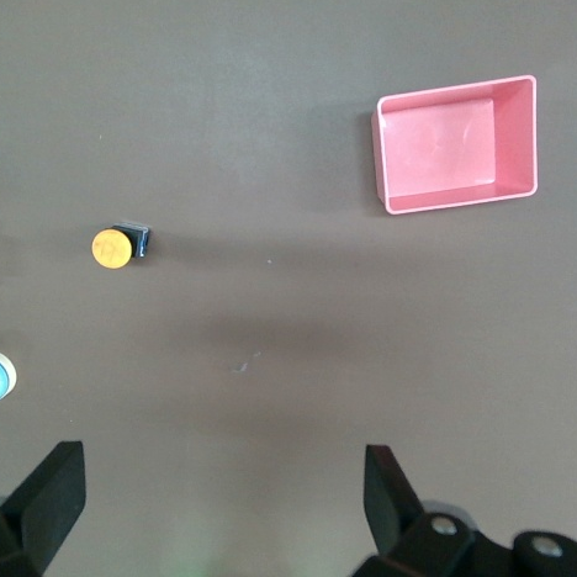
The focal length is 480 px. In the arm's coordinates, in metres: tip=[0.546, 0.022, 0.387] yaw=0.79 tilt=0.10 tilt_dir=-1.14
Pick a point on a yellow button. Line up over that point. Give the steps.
Yellow button: at (111, 247)
Going straight down, the gripper lands at: (260, 262)
Error right in the picture ≈ -0.144 m
Error up in the picture ≈ 0.030 m
Picture right, in the arm's axes = (cos(yaw), sin(yaw)) = (cos(0.79), sin(0.79)) = (0.704, 0.710)
Picture up, in the arm's axes = (-sin(yaw), cos(yaw)) = (-0.710, 0.704)
Move = error right × picture right + error up × picture up = -0.144 × (0.704, 0.710) + 0.030 × (-0.710, 0.704) = (-0.123, -0.081) m
Goal = tip + move = (0.546, 0.022) + (-0.123, -0.081) = (0.423, -0.059) m
Length of the move = √((-0.123)² + (-0.081)²) = 0.147 m
Lined up before the move (within 0.02 m)? 0.147 ≥ 0.02, so no
